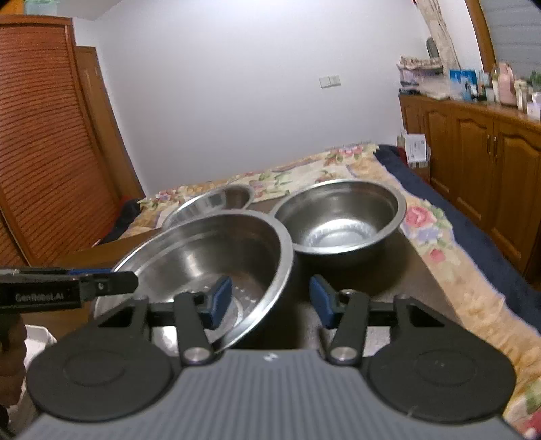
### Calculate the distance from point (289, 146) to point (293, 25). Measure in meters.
Straight line: 1.062 m.

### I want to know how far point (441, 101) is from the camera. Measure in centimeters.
Estimated at 115.6 cm.

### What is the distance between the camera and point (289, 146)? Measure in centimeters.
That's 205.6 cm.

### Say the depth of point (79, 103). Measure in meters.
The depth is 0.961 m.

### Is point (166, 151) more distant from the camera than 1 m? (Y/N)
Y

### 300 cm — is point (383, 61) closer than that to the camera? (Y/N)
Y

